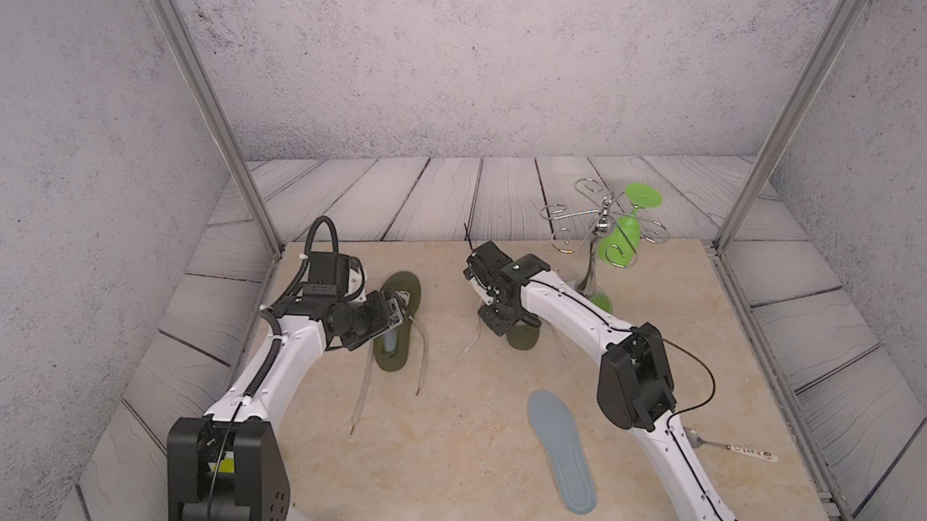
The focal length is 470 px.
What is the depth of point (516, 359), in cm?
101.8
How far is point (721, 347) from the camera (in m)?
1.048
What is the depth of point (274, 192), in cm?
114.7
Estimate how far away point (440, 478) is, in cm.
85.8
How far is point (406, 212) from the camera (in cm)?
119.6
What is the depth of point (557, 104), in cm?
98.9
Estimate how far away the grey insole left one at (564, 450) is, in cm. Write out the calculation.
Endpoints: (541, 389), (588, 512)
Actual size ≈ 23.8 cm
Size in pixels = sqrt((588 - 541)^2 + (512 - 389)^2) = 132 px
Depth = focal length * actual size / size in pixels = 470 * 23.8 / 132 = 84.7 cm
